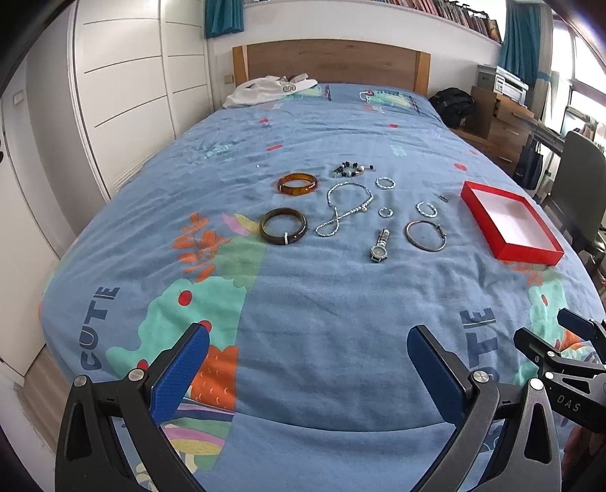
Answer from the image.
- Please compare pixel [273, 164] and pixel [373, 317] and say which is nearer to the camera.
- pixel [373, 317]
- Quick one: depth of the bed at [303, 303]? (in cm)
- about 26.4 centimeters
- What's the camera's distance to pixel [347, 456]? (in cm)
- about 15.6 centimeters
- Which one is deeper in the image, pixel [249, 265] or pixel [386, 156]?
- pixel [386, 156]
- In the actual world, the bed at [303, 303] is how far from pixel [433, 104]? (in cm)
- about 191.3 centimeters
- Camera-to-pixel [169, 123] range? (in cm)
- about 113.1 centimeters
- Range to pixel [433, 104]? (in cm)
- about 132.4 centimeters
